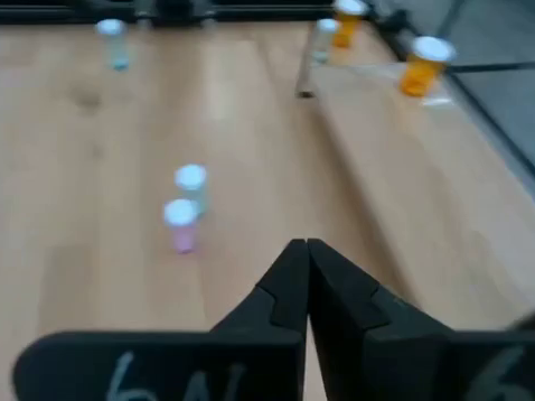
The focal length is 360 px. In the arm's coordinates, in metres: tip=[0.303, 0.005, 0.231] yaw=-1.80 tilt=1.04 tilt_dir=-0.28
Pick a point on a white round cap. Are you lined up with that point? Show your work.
White round cap: at (432, 48)
Where the gripper would land if it went straight down: (257, 400)
Gap right in the image ≈ 0.204 m
Gap up in the image ≈ 0.378 m
Image right, in the arm's axes = (cos(yaw), sin(yaw)) = (cos(-1.80), sin(-1.80)) = (-0.227, -0.974)
Image up, in the arm's axes = (-sin(yaw), cos(yaw)) = (0.974, -0.227)
Move = gap right × image right + gap up × image up = 0.204 × (-0.227, -0.974) + 0.378 × (0.974, -0.227) = (0.322, -0.285) m
New position = tip + move = (0.303, 0.005) + (0.322, -0.285) = (0.625, -0.280) m
Length of the move = √(0.322² + (-0.285)²) = 0.430 m
Lined up (within 0.02 m)? 0.430 ≥ 0.02, so no
